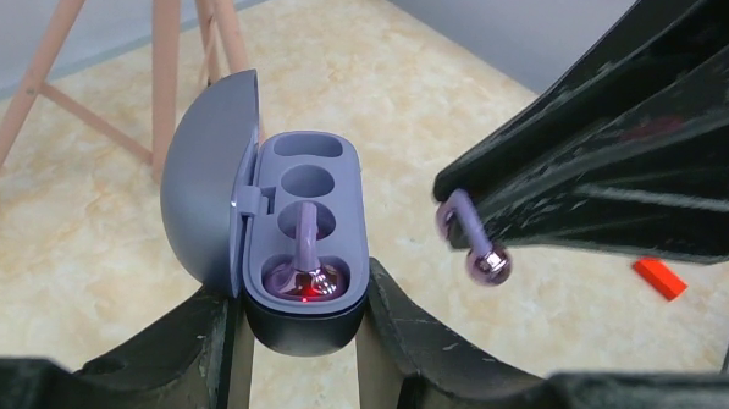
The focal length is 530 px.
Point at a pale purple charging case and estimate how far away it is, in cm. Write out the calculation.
Location: (238, 183)
Edge pixels: (180, 122), (364, 299)
Size in the image = √((364 - 180)² + (299 - 122)²) = 255 px
Real size ≈ 5.4 cm
Distance from the camera = focal length · real size / size in the image = 530 · 5.4 / 255 = 11.2 cm
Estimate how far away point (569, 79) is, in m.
0.141
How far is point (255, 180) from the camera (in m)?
0.130
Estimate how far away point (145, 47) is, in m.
0.652
